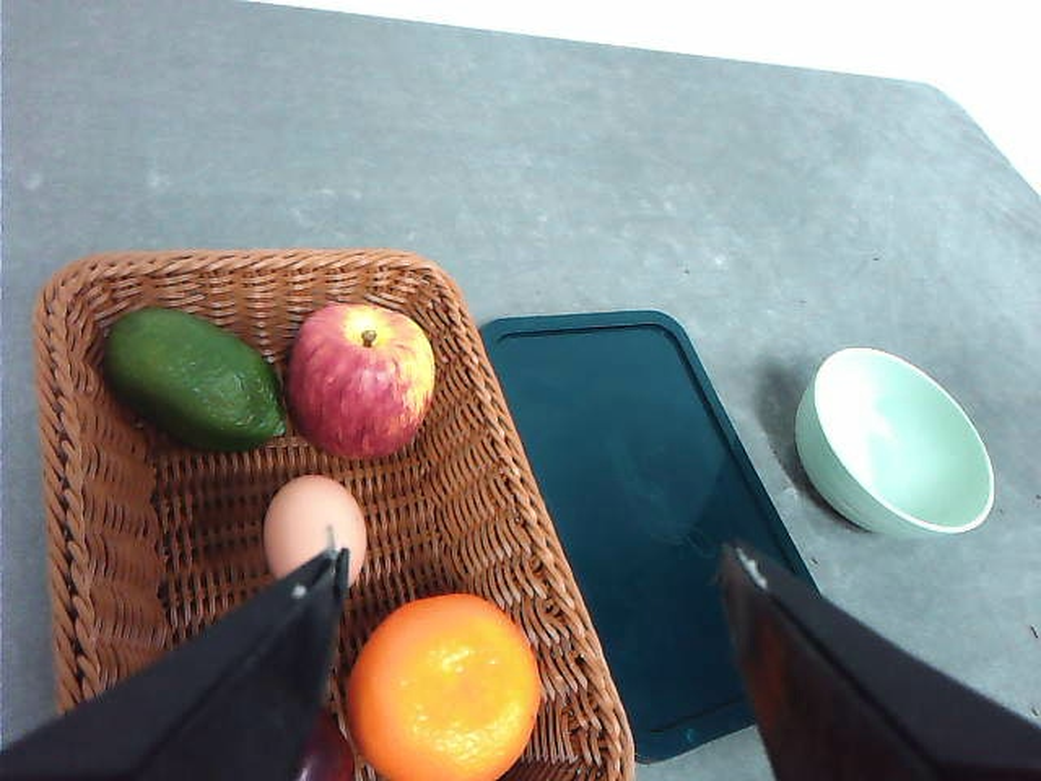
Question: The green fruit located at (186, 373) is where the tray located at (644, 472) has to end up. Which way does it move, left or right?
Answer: left

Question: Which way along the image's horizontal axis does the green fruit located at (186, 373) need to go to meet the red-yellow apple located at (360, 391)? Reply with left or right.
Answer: right

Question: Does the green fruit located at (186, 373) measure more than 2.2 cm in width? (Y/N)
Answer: Y

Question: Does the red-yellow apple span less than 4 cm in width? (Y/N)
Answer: N

